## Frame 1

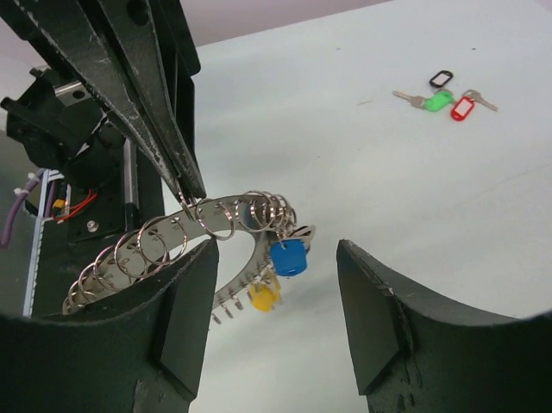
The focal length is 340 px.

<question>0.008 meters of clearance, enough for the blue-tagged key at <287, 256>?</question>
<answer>Nope.</answer>
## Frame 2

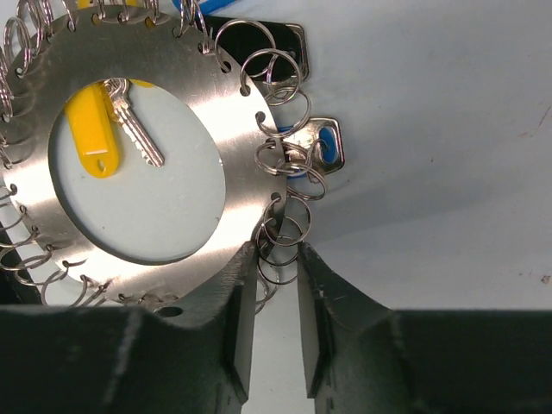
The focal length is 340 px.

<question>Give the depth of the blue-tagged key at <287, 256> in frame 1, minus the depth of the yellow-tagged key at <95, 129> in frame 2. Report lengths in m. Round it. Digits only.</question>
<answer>0.03</answer>
